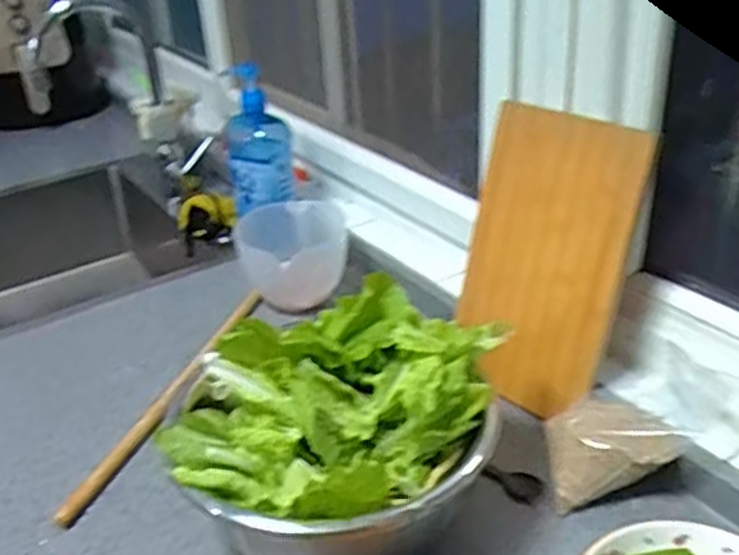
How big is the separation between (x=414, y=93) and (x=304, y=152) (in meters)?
0.186

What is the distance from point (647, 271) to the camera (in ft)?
2.531

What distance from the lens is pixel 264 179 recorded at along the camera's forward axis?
1092 millimetres

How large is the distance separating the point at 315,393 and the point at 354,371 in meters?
0.043

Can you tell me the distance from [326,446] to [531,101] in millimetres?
412

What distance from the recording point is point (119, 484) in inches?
29.20

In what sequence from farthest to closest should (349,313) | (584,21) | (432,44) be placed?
(432,44) > (584,21) > (349,313)

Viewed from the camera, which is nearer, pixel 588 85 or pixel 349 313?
pixel 349 313

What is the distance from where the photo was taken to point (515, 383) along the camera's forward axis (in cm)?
79.9

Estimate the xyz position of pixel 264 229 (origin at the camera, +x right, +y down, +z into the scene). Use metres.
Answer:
(-0.137, -0.062, 1.022)

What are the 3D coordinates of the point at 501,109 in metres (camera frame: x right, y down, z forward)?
(0.135, -0.171, 0.801)

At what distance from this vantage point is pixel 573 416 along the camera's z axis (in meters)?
0.714

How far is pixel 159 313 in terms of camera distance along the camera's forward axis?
39.76 inches

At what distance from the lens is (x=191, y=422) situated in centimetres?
62.3

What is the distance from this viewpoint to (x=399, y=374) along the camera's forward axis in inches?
24.79

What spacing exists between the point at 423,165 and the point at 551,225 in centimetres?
41.7

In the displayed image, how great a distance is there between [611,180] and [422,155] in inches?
17.96

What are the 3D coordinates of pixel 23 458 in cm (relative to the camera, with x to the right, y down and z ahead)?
(-33.7, 17.6, 76.8)

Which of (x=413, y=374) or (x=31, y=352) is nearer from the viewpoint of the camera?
(x=413, y=374)

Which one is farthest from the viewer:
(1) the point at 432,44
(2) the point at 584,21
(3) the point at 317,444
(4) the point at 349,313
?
(1) the point at 432,44

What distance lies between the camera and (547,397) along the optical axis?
2.596 ft

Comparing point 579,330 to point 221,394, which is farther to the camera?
point 579,330

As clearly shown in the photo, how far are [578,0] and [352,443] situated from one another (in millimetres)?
441
